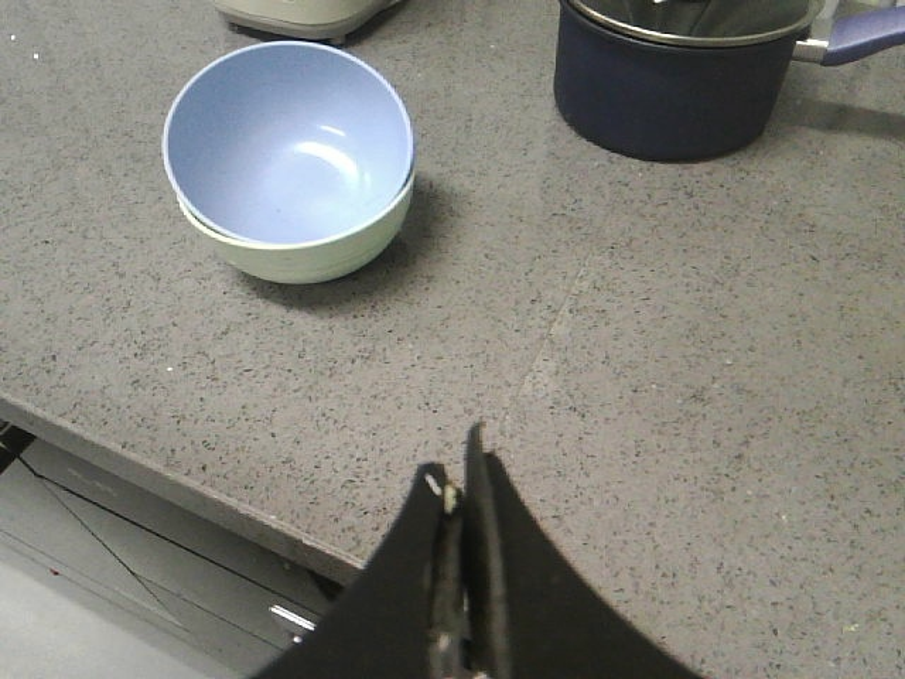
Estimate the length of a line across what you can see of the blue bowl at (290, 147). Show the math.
Actual size ≈ 13.2 cm
Opposite edges: (163, 142), (412, 142)
Apparent size = 412 − 163 = 249 px
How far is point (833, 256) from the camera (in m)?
0.411
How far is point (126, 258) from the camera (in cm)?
43.2
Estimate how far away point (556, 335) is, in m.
0.379
